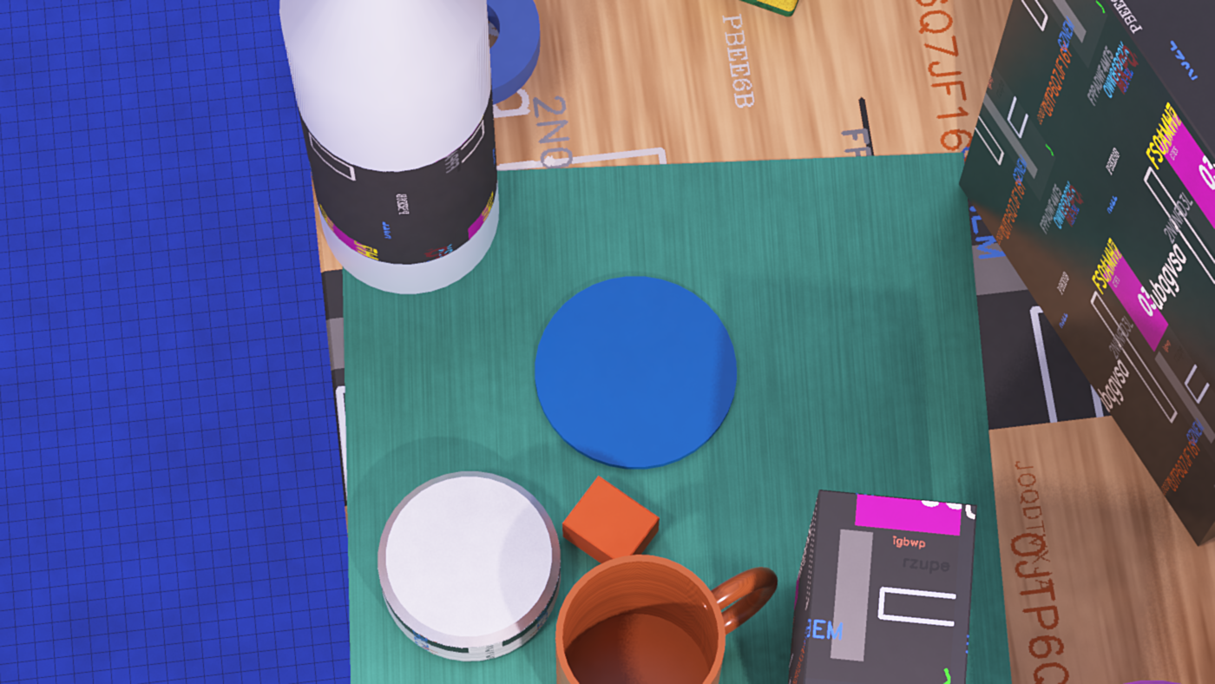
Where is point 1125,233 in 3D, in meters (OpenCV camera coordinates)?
(0.227, -0.047, 1.396)

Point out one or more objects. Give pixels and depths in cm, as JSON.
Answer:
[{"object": "mug", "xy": [652, 622], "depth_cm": 149.7}, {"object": "coaster", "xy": [635, 372], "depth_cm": 153.8}]

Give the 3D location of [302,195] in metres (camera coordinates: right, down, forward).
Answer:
(-0.240, -0.115, 2.501)

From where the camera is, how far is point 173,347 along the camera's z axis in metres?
2.458

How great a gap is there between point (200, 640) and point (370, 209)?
0.986 m

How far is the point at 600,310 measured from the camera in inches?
60.99

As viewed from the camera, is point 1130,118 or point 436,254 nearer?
point 1130,118

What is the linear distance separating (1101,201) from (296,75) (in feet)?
1.174

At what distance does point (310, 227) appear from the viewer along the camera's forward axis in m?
2.492

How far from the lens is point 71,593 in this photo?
239.1cm

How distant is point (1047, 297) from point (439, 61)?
36.2 centimetres

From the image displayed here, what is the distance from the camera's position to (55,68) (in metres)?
2.537

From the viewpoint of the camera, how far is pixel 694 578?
4.624 ft

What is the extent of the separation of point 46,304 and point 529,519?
1.072 m

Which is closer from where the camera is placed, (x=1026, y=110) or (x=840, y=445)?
(x=1026, y=110)

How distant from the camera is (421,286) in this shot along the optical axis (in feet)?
5.075

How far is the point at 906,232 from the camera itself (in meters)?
1.569
